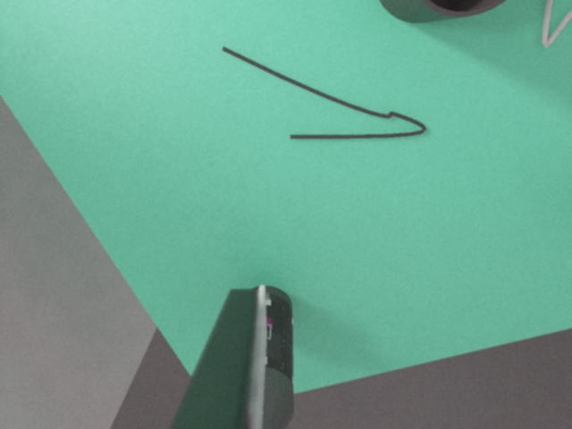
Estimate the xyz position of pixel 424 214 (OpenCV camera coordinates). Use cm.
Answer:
(15.5, -0.1, 40.0)

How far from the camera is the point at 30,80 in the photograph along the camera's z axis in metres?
0.342

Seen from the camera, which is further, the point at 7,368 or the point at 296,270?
the point at 7,368

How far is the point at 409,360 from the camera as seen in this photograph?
1.638ft

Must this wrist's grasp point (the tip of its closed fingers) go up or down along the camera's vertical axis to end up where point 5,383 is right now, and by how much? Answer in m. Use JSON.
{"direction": "down", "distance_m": 0.200}

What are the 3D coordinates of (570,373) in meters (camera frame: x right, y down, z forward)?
(1.451, 0.809, 1.813)

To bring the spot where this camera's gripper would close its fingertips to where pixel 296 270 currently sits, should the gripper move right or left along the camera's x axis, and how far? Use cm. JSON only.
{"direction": "left", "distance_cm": 2.8}

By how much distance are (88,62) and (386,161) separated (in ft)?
1.004

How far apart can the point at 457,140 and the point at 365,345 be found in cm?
29.1

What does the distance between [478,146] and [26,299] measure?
647mm

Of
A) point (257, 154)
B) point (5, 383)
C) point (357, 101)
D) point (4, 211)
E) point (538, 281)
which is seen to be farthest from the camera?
point (4, 211)

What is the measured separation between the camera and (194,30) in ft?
1.056

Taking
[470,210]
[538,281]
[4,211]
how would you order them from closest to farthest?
[470,210] < [538,281] < [4,211]

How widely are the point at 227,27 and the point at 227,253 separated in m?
0.240

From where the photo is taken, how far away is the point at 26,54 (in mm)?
331

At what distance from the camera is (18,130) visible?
620mm

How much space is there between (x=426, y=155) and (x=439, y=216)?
75mm

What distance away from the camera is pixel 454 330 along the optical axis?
47.4cm

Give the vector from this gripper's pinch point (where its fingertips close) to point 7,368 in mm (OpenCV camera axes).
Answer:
(-417, 184, 388)

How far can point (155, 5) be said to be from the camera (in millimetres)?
313

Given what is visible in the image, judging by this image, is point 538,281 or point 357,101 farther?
point 538,281

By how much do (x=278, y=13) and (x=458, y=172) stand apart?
241mm

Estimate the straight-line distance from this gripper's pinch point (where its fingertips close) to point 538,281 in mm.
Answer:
444

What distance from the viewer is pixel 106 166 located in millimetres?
379

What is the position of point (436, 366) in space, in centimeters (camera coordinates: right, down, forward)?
(76.3, 77.2, 180.2)

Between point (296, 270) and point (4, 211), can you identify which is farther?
point (4, 211)

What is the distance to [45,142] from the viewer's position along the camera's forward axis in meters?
0.368
